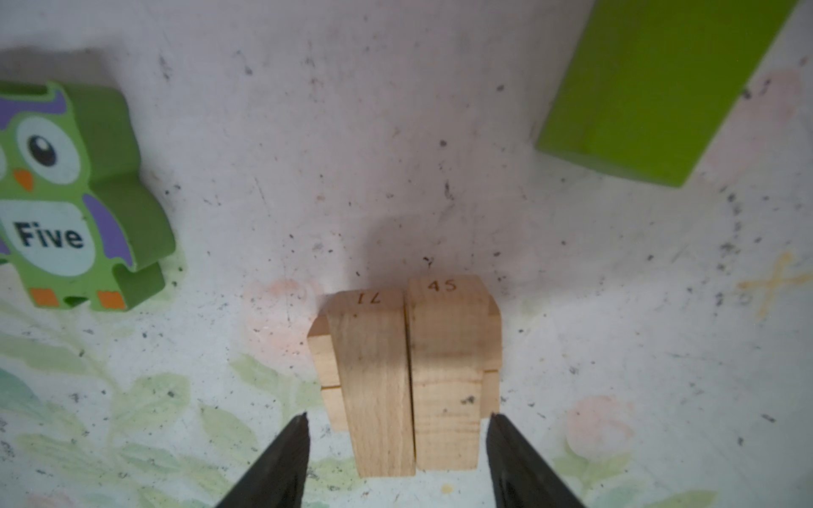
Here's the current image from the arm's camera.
How far must I translate sideways so my jaws align with the wood block tower at (409, 373)?
Measured sideways from the fingers, the position of the wood block tower at (409, 373) is 0.5cm to the right.

As viewed from the wrist camera, by how much is the wood block tower at (409, 373) above or below the gripper's line?
In the eye-in-hand camera, the up/down gap between the gripper's aim and the wood block tower at (409, 373) is 1.1cm up.

How much farther forward along the gripper's axis is the wood block tower at (409, 373) than the fingertips?
Projected onto the approach axis, the distance from the fingertips to the wood block tower at (409, 373) comes to 1.3cm.

